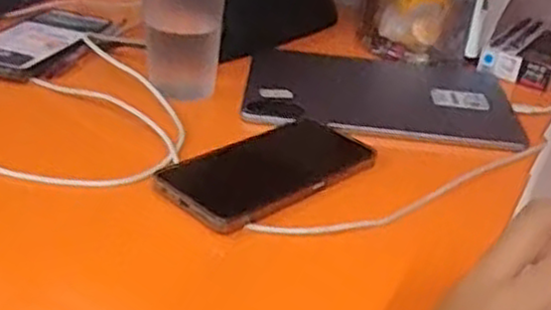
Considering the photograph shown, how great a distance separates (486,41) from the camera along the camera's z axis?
2.521 ft

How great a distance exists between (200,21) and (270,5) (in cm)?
21.2

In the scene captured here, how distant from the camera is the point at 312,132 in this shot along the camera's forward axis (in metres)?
0.671

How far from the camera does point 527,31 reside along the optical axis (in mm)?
813

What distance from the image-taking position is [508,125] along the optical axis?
2.165 ft

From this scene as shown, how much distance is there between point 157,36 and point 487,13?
34.7cm

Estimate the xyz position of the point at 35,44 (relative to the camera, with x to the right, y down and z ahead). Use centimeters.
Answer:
(-22.6, -10.3, 69.6)

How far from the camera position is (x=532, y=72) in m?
0.745

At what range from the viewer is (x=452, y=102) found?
0.689 metres

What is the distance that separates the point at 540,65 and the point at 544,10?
18.0 cm

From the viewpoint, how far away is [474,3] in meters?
0.753

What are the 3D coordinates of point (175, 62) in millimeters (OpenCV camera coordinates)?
(-87, -80, 639)

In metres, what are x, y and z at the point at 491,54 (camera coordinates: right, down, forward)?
(0.226, -0.104, 0.764)

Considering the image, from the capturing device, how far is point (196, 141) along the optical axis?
624mm

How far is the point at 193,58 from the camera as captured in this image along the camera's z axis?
2.121 feet
